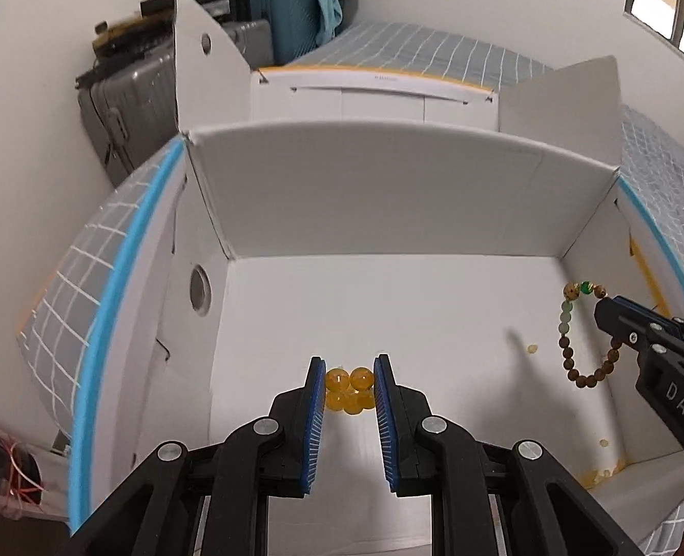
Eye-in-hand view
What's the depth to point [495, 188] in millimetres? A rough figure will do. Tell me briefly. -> Point [495, 188] sits 205mm from the camera.
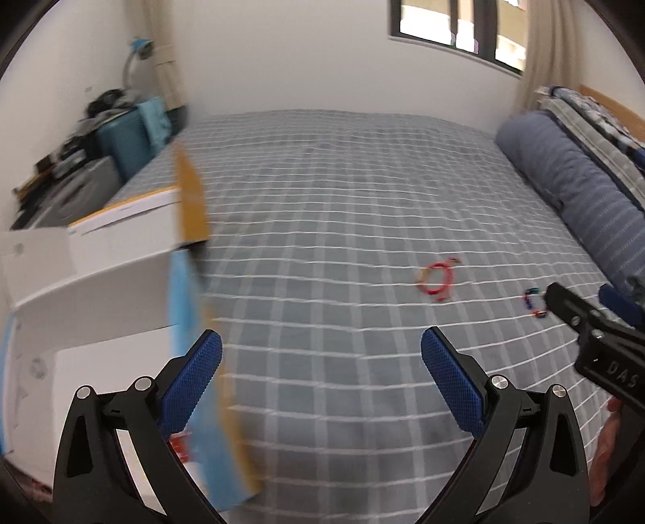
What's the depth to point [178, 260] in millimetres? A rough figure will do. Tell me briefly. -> Point [178, 260] sits 206mm from the camera.
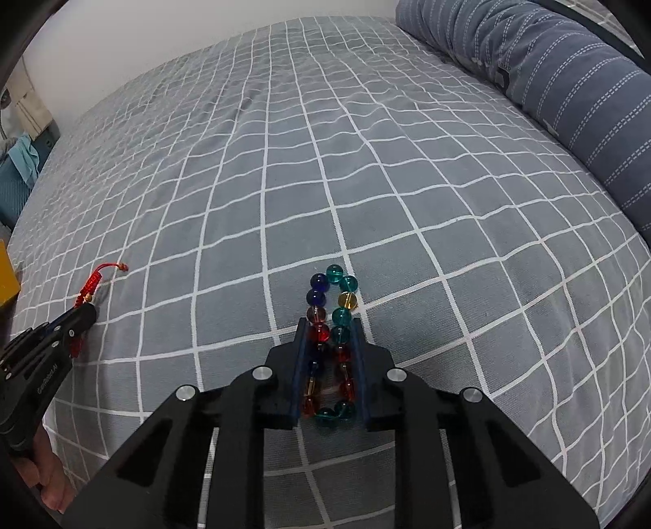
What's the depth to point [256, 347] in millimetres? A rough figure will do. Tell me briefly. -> Point [256, 347] sits 124mm from the camera.
